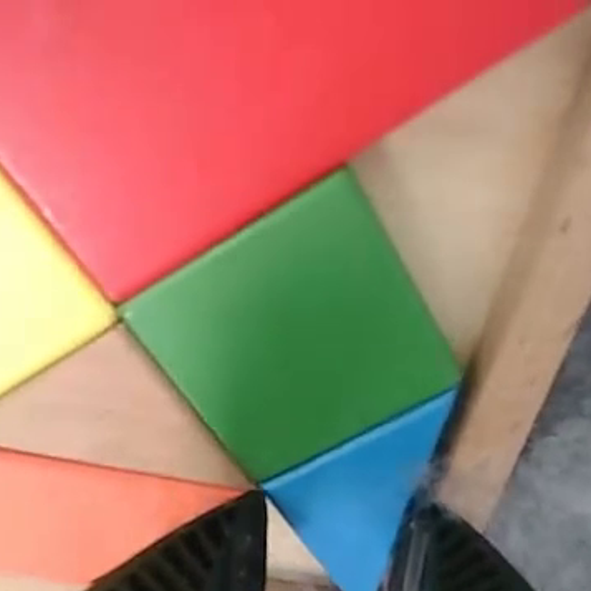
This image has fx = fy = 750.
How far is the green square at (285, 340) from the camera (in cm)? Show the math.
Real span ≈ 4.0 cm
Edge pixels: (188, 398), (405, 271)
Span in the image = √((405 - 188)² + (398 - 271)²) = 251 px
Distance = focal length × real span / span in the image = 750 × 4.0 / 251 = 12.0 cm
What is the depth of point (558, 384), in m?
0.111
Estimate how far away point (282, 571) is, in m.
0.144
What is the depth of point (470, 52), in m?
0.091
